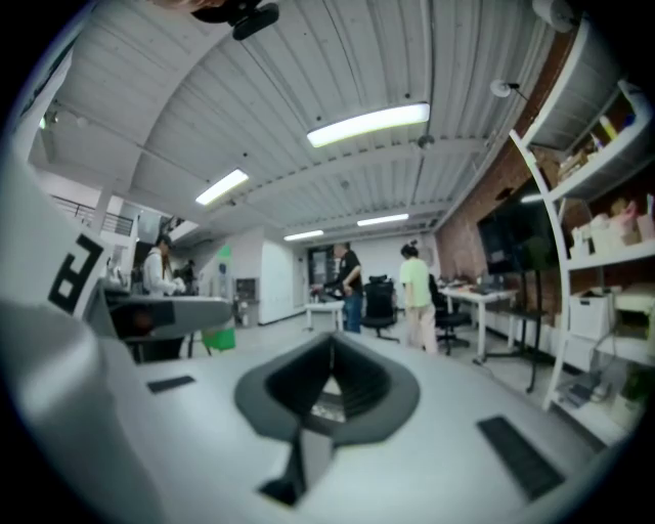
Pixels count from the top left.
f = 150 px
Depth reading at the spot at pixel 336,127? Round it. Write numbers in words.
one hundred seventeen centimetres

From the camera, how far is the spot at pixel 370,176? Round it. Write numbers in words.
two hundred forty-six centimetres

Give the range difference of the spot at pixel 322,294 relative to the spot at pixel 322,157. Round it. Write numbers in words.
forty-four centimetres

Of the spot at pixel 373,173 and the spot at pixel 446,192, which one is farther from the camera?
the spot at pixel 446,192

Is the spot at pixel 329,197 nearer than 200 centimetres to the camera or not? True or false?
false

Could you tell me how far apart the spot at pixel 446,192 and the spot at pixel 370,176 really are? Round it. Write numbers in words.
one hundred eighty-eight centimetres

